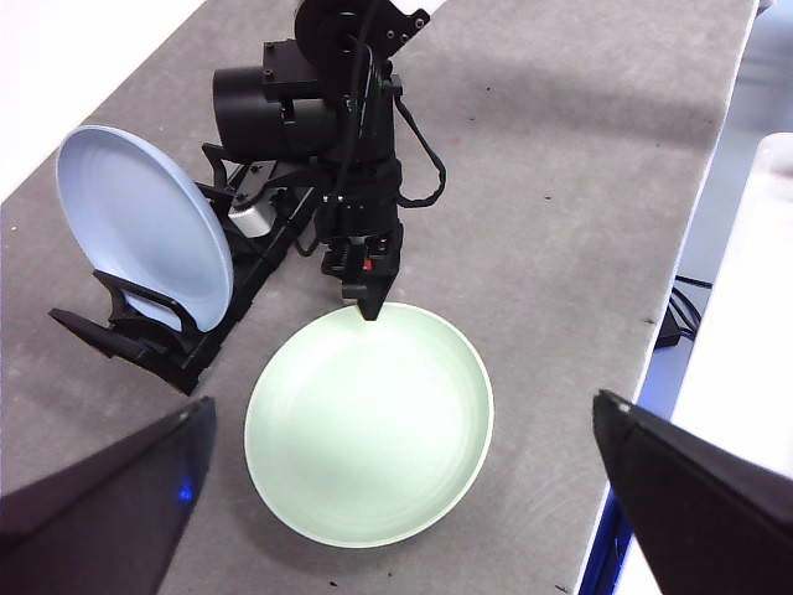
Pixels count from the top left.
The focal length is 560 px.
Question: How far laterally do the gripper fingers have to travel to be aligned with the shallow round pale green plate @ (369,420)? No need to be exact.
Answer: 3 centimetres left, approximately.

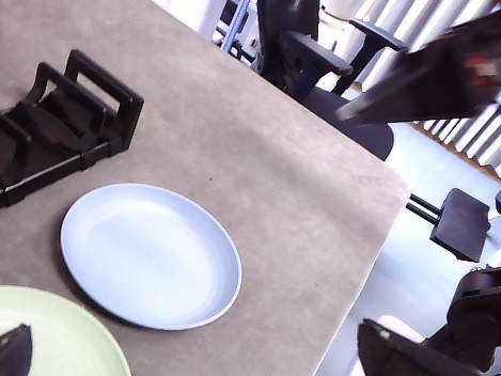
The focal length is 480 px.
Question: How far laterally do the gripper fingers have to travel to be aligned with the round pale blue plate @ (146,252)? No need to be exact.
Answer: 5 centimetres left, approximately.

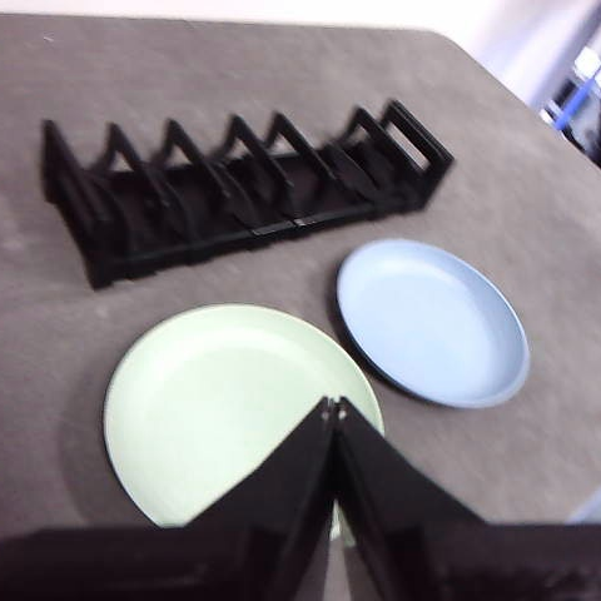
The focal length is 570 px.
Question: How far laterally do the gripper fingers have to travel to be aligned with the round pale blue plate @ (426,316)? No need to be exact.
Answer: 9 centimetres right, approximately.

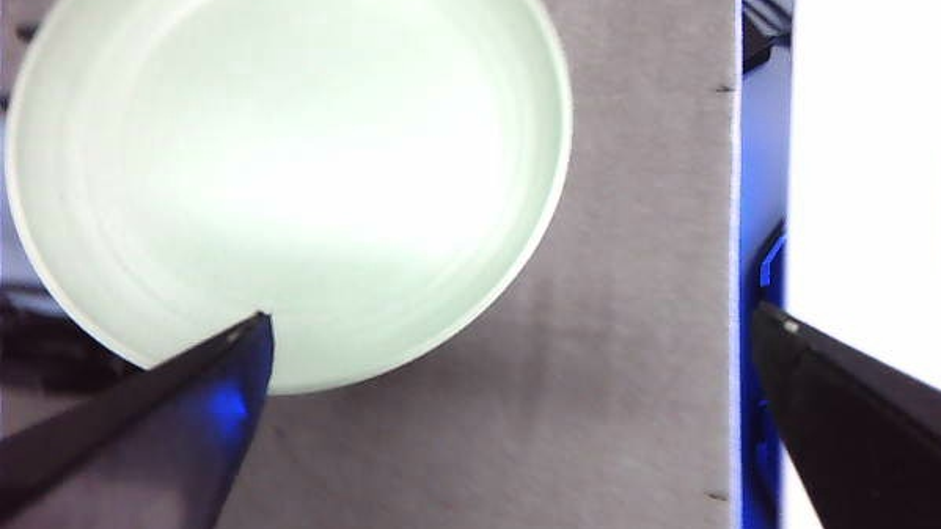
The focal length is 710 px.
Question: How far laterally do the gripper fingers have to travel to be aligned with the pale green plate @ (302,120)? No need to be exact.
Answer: 8 centimetres left, approximately.

